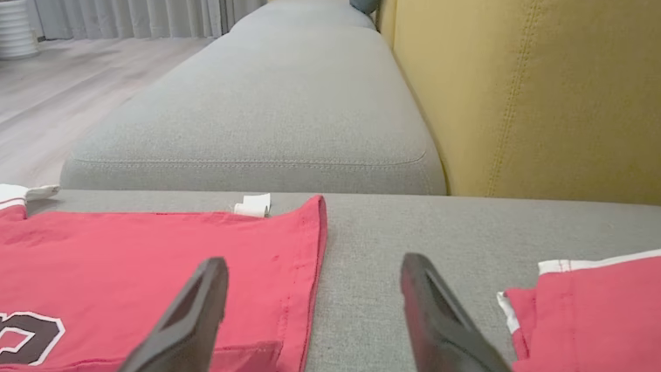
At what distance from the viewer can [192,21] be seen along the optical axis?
11.850 feet

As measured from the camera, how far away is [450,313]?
0.088 meters

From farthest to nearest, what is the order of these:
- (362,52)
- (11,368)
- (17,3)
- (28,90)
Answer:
(17,3) → (28,90) → (362,52) → (11,368)

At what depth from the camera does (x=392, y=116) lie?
68.8 centimetres

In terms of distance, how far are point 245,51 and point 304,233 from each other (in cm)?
82.9

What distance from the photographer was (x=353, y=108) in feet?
2.261

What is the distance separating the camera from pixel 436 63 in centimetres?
77.3

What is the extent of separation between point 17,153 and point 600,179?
1.720 m

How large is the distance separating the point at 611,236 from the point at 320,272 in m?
0.242

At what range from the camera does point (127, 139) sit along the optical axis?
0.609 m

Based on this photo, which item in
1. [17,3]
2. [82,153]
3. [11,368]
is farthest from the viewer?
[17,3]

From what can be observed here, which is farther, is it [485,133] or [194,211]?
[485,133]

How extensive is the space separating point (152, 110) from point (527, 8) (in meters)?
0.529

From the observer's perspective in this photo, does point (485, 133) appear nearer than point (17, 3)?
Yes

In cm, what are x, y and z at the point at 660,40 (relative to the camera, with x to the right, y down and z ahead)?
(31.7, -13.9, 43.7)

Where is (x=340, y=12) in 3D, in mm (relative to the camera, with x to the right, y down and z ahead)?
(40, -704, 1848)

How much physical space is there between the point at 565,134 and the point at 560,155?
0.080ft

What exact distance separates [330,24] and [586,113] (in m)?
1.153

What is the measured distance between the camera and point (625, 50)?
0.443m

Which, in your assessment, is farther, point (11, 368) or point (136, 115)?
point (136, 115)

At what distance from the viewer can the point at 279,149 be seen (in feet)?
1.933

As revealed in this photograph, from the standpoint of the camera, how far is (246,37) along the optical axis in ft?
4.167

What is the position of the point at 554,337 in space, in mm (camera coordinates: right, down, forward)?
(106, 72, 201)
